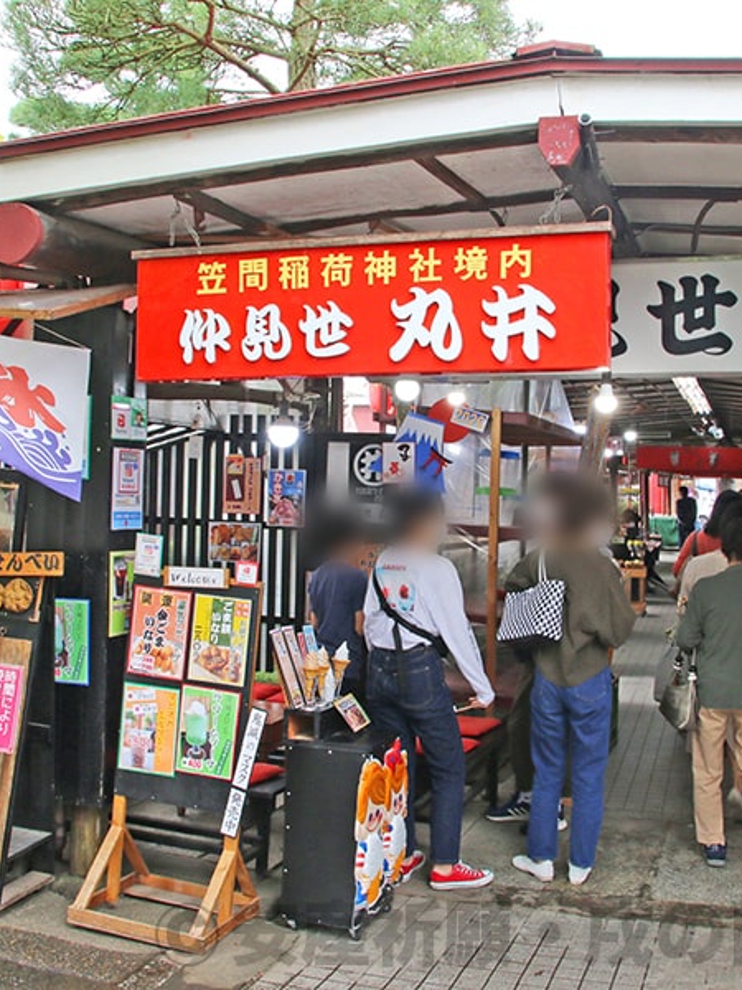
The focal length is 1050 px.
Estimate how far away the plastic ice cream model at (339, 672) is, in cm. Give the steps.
Endpoints: (336, 648), (340, 694)
Real size ~ 25.0 cm
Apparent size = sqrt((340 - 336)**2 + (694 - 648)**2) = 46 px
Depth = focal length * real size / apparent size = 1050 * 25.0 / 46 = 570.7 cm
